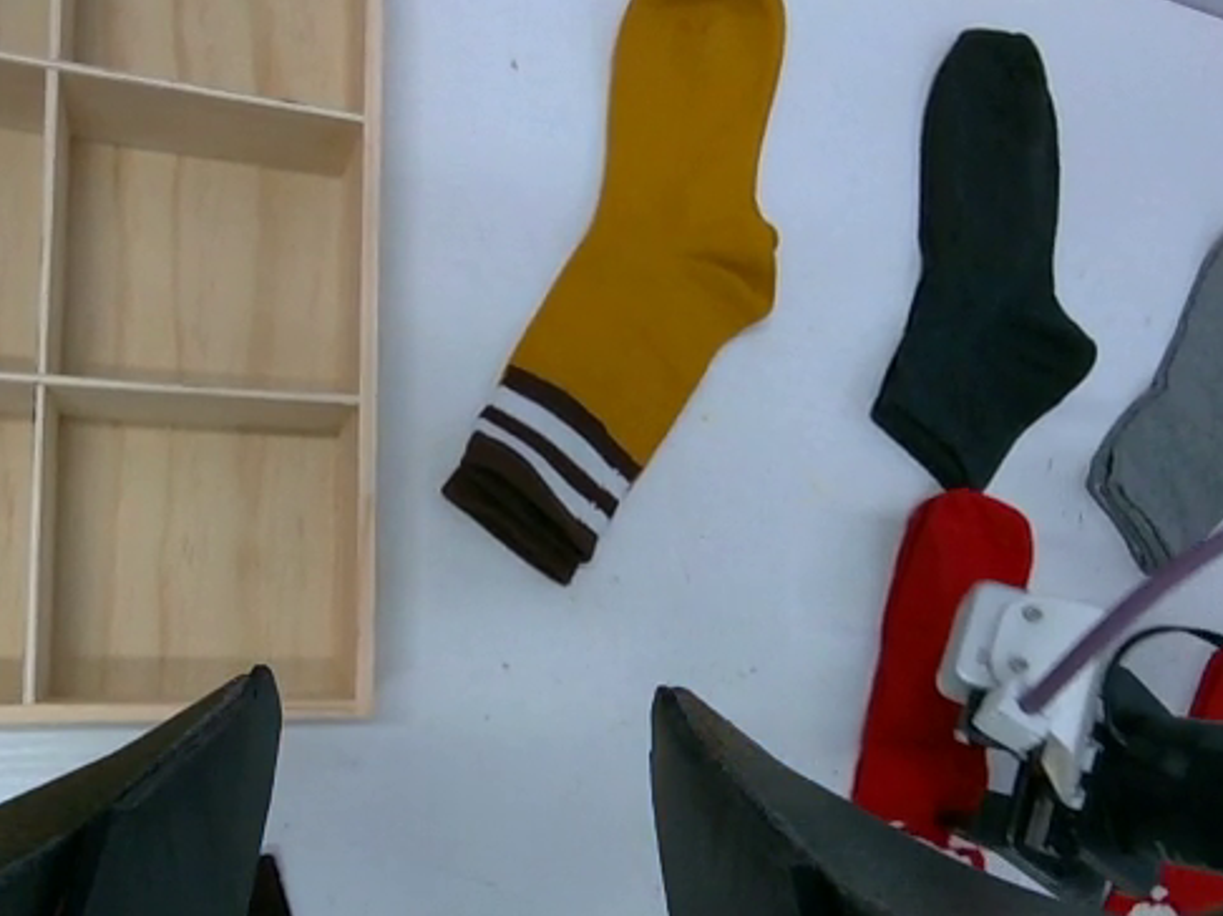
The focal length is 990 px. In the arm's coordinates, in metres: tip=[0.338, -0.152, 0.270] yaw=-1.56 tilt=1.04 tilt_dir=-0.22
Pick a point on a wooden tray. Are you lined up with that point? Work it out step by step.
Wooden tray: at (162, 313)
Spot straight below the gripper: (255, 697)
Error right in the picture ≈ -0.042 m
Error up in the picture ≈ 0.148 m
Picture right, in the arm's axes = (cos(yaw), sin(yaw)) = (cos(-1.56), sin(-1.56)) = (0.011, -1.000)
Picture up, in the arm's axes = (-sin(yaw), cos(yaw)) = (1.000, 0.011)
Move = error right × picture right + error up × picture up = -0.042 × (0.011, -1.000) + 0.148 × (1.000, 0.011) = (0.148, 0.044) m
New position = tip + move = (0.338, -0.152) + (0.148, 0.044) = (0.486, -0.108) m
Distance to move = √(0.148² + 0.044²) = 0.154 m
Lined up (within 0.02 m)? 0.154 ≥ 0.02, so no
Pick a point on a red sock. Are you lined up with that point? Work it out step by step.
Red sock: at (922, 781)
Spot straight below the gripper: (255, 697)
Error right in the picture ≈ 0.315 m
Error up in the picture ≈ -0.036 m
Picture right, in the arm's axes = (cos(yaw), sin(yaw)) = (cos(-1.56), sin(-1.56)) = (0.011, -1.000)
Picture up, in the arm's axes = (-sin(yaw), cos(yaw)) = (1.000, 0.011)
Move = error right × picture right + error up × picture up = 0.315 × (0.011, -1.000) + (-0.036) × (1.000, 0.011) = (-0.033, -0.315) m
New position = tip + move = (0.338, -0.152) + (-0.033, -0.315) = (0.305, -0.467) m
Distance to move = √((-0.033)² + (-0.315)²) = 0.317 m
Lined up (within 0.02 m)? 0.317 ≥ 0.02, so no
